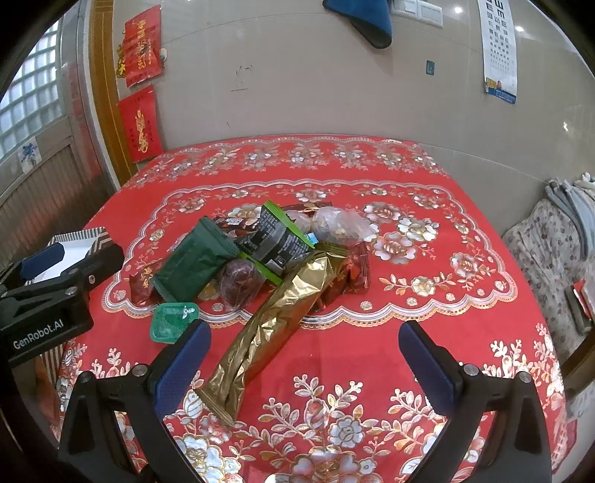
### which of point (218, 122) and the small green jelly cup seen at (171, 321) does the camera see from farther away
point (218, 122)

### Order point (458, 370) and point (414, 195) by distance to the camera: which is closest?
point (458, 370)

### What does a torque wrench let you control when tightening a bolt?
The tightening torque applied

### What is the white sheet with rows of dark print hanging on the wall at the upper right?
A wall calendar

### Say which is more distant from the camera: point (311, 186) or point (301, 421).
point (311, 186)

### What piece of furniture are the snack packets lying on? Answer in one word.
Table

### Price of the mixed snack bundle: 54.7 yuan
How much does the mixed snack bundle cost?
The mixed snack bundle costs 54.7 yuan.

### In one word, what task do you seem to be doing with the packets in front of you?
Sorting

